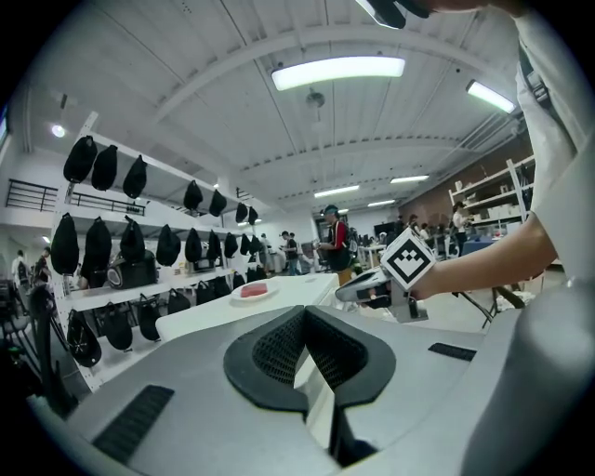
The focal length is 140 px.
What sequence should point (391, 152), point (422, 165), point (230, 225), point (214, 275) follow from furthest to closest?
point (422, 165) > point (391, 152) > point (230, 225) > point (214, 275)

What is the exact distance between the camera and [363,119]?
1728 millimetres

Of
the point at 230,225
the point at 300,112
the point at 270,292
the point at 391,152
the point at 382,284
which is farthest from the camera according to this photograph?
the point at 391,152

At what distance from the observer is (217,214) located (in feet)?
4.243

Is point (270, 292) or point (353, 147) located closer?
point (270, 292)

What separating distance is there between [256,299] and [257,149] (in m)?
2.627

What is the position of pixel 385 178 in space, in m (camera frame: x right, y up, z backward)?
(2.643, 1.850, -3.927)

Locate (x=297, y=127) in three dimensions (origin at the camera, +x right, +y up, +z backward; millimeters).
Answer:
(-68, 1678, -1844)

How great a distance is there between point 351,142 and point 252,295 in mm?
2982

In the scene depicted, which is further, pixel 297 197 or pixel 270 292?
pixel 297 197

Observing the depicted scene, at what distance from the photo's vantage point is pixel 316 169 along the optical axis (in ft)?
10.457

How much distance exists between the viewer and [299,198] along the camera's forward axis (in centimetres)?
460.5

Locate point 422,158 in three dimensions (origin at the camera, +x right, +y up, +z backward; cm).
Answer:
(319.0, 208.7, -276.7)

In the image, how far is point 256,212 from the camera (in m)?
1.981

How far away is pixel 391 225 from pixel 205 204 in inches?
213.83

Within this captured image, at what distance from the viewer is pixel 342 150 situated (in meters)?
2.345

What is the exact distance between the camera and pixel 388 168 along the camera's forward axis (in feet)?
11.053

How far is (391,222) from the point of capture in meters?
4.679

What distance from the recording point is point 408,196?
431.5 centimetres

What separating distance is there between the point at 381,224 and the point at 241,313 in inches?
216.04

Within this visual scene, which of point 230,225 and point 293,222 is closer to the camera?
point 230,225

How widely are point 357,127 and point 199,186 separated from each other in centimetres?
245.8

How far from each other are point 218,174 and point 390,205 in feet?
17.811
